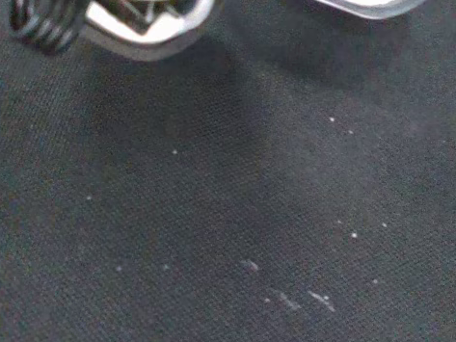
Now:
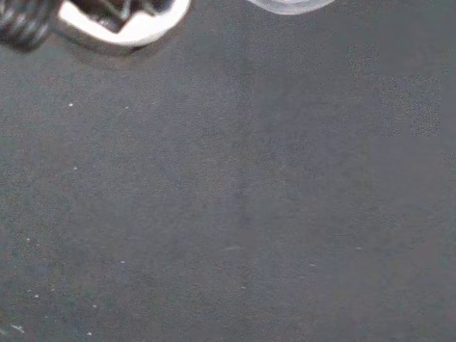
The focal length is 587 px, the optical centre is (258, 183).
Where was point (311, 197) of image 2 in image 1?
out of view
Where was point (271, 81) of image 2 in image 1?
out of view
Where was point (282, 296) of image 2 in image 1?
out of view
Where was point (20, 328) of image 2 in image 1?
[318, 294]
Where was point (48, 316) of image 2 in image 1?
[369, 276]
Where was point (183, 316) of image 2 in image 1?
out of view
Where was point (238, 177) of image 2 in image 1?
out of view
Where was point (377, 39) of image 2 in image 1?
out of view
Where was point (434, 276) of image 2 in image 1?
out of view
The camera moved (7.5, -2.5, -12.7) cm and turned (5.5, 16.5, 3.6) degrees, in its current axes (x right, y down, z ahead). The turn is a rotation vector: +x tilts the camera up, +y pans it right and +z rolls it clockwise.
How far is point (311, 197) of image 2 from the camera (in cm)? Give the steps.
Same point in image 1: out of view, so can't triangulate
Depth ≈ 32.4 cm
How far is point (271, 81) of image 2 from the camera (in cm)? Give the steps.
Same point in image 1: out of view, so can't triangulate
Depth ≈ 35.5 cm
